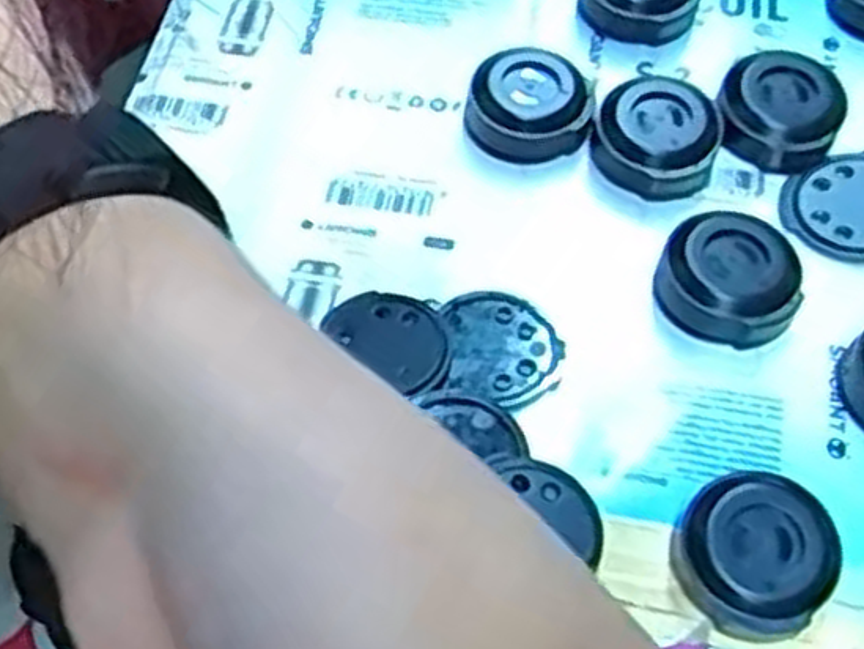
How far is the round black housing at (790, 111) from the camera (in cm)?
28.4
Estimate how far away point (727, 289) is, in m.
0.25
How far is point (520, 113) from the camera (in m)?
0.28
